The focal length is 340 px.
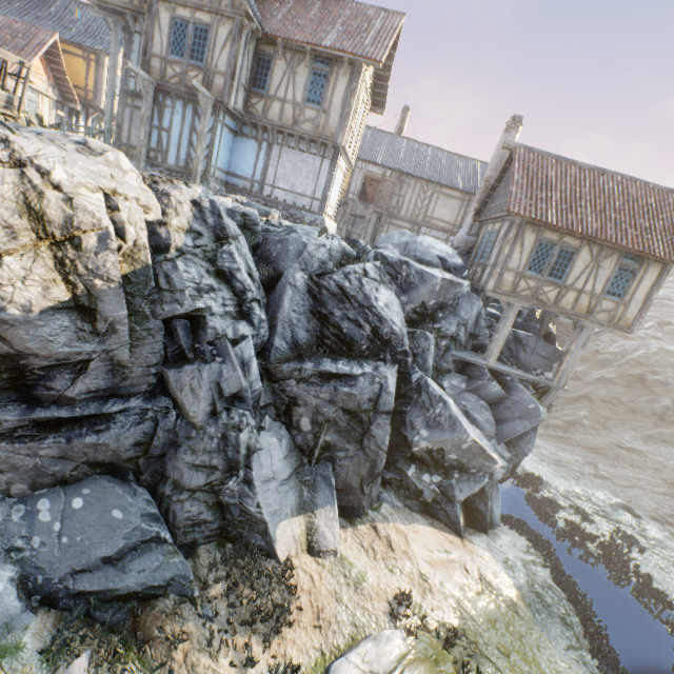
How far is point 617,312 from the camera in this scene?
541 inches

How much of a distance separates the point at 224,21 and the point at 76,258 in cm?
1292

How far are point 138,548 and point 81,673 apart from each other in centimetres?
177

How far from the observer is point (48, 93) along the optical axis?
2034cm

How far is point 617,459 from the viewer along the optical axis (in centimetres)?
2303

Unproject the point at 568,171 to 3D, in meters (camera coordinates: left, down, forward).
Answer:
(-9.66, -6.93, 14.09)

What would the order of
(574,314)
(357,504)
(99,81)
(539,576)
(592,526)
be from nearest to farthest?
1. (357,504)
2. (539,576)
3. (574,314)
4. (592,526)
5. (99,81)

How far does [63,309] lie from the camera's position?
5945mm

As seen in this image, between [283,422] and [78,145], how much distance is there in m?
7.40

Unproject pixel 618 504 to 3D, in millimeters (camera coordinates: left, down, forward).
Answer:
(-15844, 9447, 18953)

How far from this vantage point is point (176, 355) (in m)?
7.30

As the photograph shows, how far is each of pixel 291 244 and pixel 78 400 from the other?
20.8 ft

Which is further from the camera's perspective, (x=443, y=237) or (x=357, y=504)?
(x=443, y=237)

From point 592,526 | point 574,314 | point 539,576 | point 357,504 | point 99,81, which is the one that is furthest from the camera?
point 99,81

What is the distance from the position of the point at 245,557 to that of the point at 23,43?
2729 cm

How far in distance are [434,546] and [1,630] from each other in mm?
10497

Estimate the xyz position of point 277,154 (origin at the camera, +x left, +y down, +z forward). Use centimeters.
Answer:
(272, -835, 1540)

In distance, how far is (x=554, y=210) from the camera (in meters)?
13.1

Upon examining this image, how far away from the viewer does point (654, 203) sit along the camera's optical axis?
13.9 meters

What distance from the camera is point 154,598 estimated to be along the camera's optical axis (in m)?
6.54

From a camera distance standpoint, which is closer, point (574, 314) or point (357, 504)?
point (357, 504)

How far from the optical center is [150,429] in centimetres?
715
